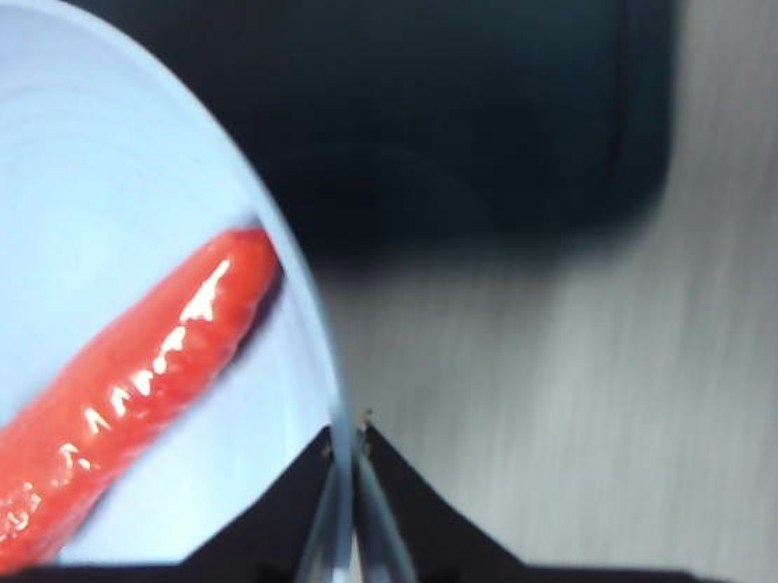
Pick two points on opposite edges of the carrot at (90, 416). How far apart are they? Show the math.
Actual size: about 3.0 cm
Edges: (56, 376), (130, 462)
Apparent size = sqrt((130 - 56)^2 + (462 - 376)^2) = 113 px
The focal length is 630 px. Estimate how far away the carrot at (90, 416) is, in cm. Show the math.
Depth = focal length * actual size / apparent size = 630 * 3.0 / 113 = 16.7 cm
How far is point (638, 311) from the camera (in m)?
0.185
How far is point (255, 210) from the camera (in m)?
0.150
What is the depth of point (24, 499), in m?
0.172
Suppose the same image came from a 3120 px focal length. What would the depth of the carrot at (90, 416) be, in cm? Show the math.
Depth = focal length * actual size / apparent size = 3120 * 3.0 / 113 = 82.8 cm
